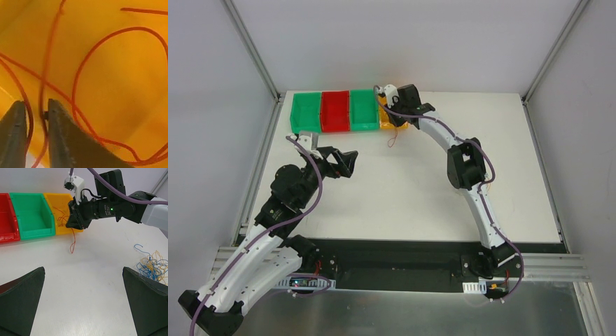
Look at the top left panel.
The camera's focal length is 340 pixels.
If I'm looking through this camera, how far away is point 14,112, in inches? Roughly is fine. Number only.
5

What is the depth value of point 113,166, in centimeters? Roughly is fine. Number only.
8

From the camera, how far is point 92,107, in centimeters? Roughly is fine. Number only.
20

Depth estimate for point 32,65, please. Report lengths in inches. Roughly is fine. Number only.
8

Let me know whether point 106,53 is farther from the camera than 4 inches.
yes

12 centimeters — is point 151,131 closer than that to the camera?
no

